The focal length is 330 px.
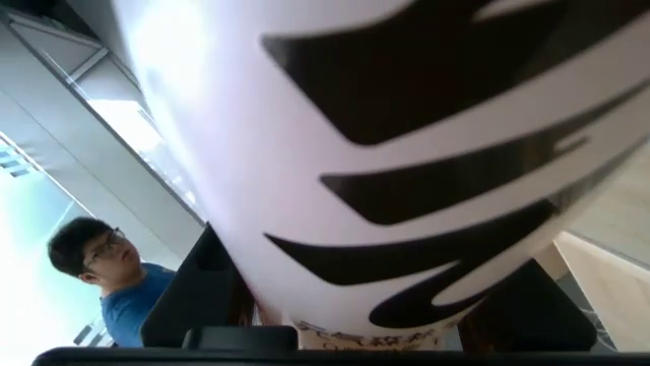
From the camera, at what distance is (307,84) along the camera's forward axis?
41 millimetres

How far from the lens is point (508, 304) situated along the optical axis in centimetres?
7.1

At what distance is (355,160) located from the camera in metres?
0.043

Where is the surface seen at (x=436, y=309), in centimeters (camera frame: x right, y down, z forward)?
(2.3, 2.6, 6.8)

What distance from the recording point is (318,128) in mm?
42

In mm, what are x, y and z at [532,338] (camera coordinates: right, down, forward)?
(40, 30, 64)

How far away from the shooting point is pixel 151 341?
65mm

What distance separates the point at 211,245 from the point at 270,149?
0.179ft

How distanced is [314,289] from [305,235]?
16 millimetres

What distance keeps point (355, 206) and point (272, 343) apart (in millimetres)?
34

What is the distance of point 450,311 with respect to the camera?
0.070 meters

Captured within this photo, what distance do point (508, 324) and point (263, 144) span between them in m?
0.061

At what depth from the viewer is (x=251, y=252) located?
61 millimetres

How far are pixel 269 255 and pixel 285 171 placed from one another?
0.020 metres

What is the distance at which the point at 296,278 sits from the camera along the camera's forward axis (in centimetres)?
6.1

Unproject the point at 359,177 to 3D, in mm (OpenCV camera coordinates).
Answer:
(5, -1, 45)

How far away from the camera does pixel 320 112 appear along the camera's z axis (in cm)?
4.1

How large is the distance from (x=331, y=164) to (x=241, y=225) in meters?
0.022
